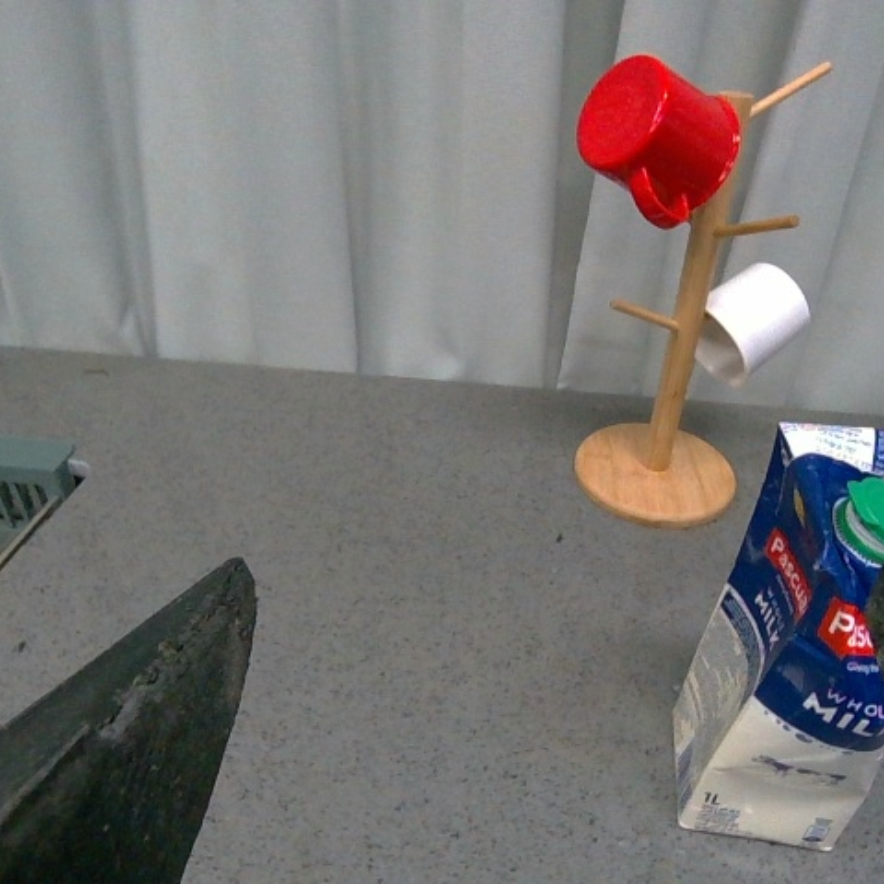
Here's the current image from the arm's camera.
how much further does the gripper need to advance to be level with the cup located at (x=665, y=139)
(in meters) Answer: About 0.352 m along the axis.
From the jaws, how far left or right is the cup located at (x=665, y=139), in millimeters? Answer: Probably 88 mm right.
